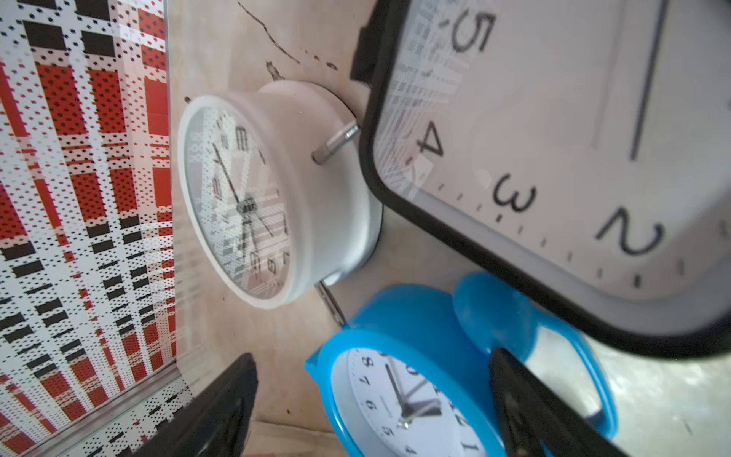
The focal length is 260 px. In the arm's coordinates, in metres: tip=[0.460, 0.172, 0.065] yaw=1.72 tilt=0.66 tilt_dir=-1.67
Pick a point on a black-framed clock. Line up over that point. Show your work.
Black-framed clock: pixel (553, 158)
Spot straight below the gripper: (388, 349)
Gap right in the picture ~ 0.041 m
Gap up in the picture ~ 0.073 m
Picture right, in the arm's axes = (cos(yaw), sin(yaw)) = (cos(1.72), sin(1.72)) = (-0.149, 0.989)
Picture up, in the arm's axes = (-sin(yaw), cos(yaw)) = (-0.989, -0.149)
Move = gap right * picture right + gap up * picture up = 0.041 * (-0.149, 0.989) + 0.073 * (-0.989, -0.149) = (-0.078, 0.030) m
Goal = tip + move = (0.460, 0.172) + (-0.078, 0.030) = (0.382, 0.202) m
Length of the move = sqrt((-0.078)**2 + 0.030**2) = 0.084 m
Lined up before the move (within 0.02 m)? 0.084 >= 0.02, so no
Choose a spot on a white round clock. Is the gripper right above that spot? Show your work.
White round clock: pixel (252, 197)
Spot straight below the gripper: (388, 349)
Gap right in the picture ~ -0.083 m
Gap up in the picture ~ 0.049 m
Picture right, in the arm's axes = (cos(yaw), sin(yaw)) = (cos(1.72), sin(1.72)) = (-0.149, 0.989)
Picture up, in the arm's axes = (-sin(yaw), cos(yaw)) = (-0.989, -0.149)
Move = gap right * picture right + gap up * picture up = -0.083 * (-0.149, 0.989) + 0.049 * (-0.989, -0.149) = (-0.036, -0.089) m
Goal = tip + move = (0.460, 0.172) + (-0.036, -0.089) = (0.424, 0.083) m
Length of the move = sqrt((-0.036)**2 + (-0.089)**2) = 0.096 m
Lined up (within 0.02 m)? 0.096 >= 0.02, so no
